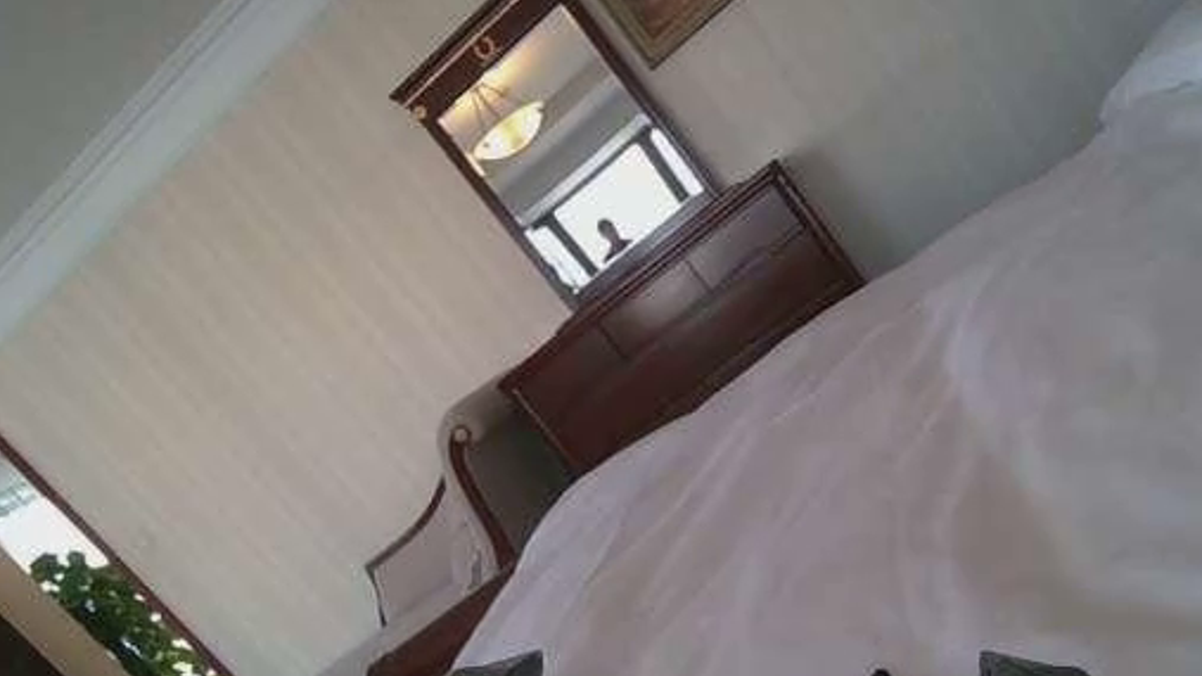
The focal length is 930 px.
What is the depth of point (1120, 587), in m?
0.36
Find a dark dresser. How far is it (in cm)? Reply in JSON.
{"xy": [755, 266], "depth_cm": 287.2}
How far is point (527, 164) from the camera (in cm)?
327.9
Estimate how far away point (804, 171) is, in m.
3.22
